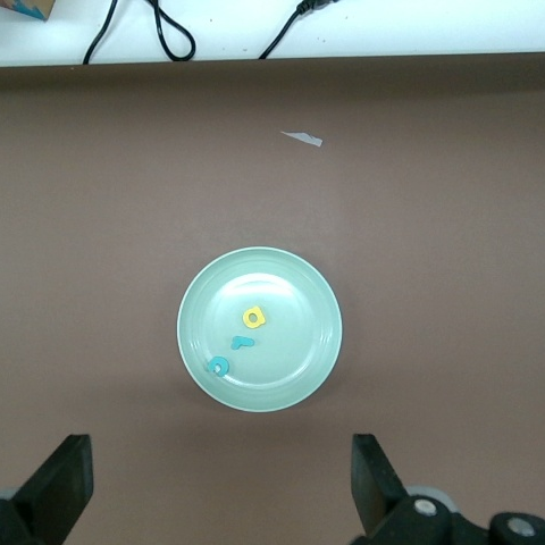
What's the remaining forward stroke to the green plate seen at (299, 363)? about 37.2 centimetres
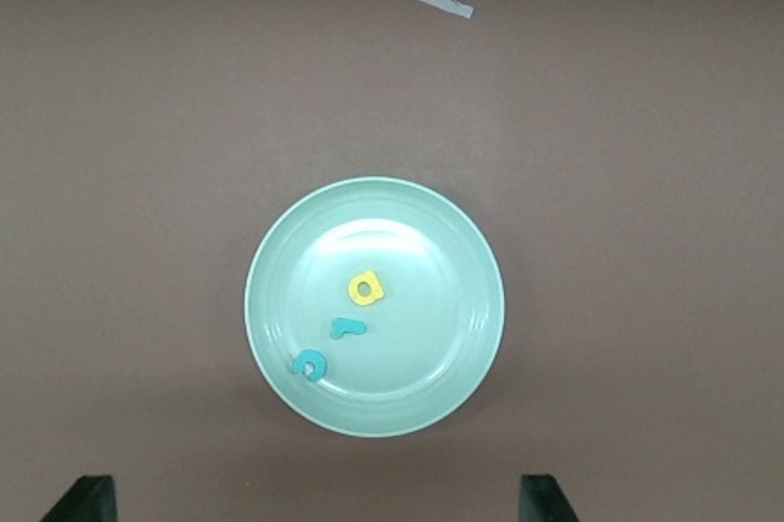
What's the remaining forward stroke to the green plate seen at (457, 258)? about 37.0 centimetres
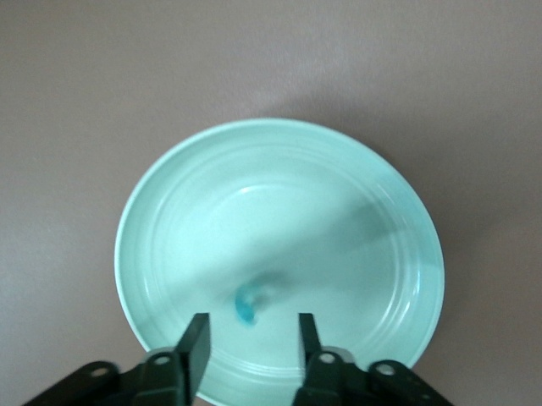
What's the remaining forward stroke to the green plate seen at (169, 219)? about 4.9 centimetres
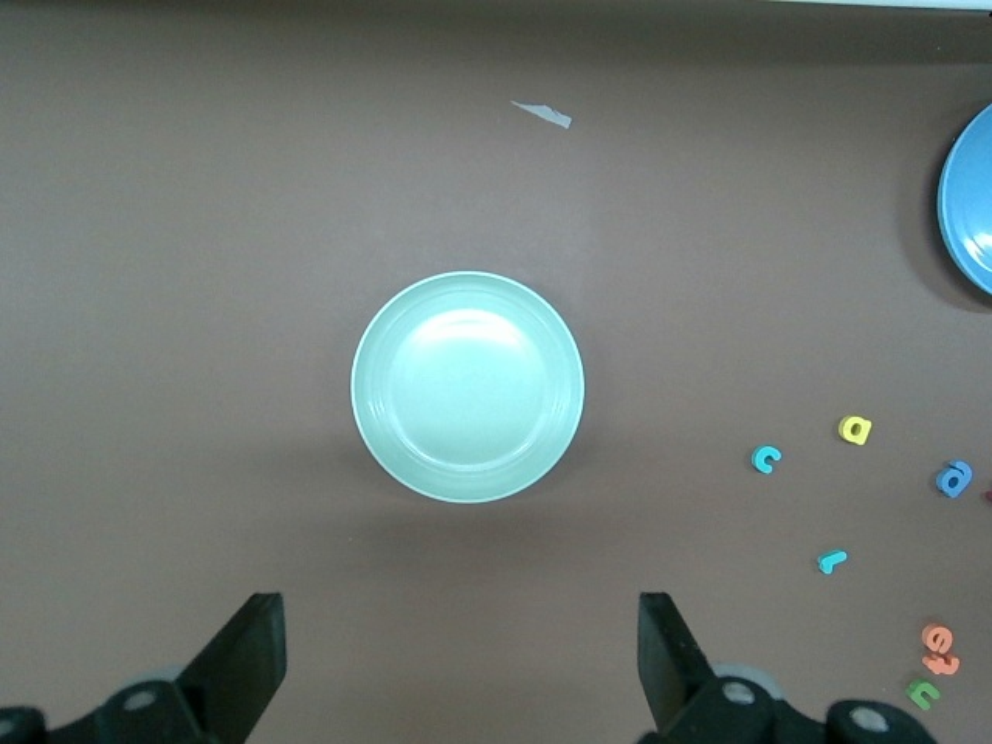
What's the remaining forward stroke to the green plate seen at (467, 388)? about 36.7 centimetres
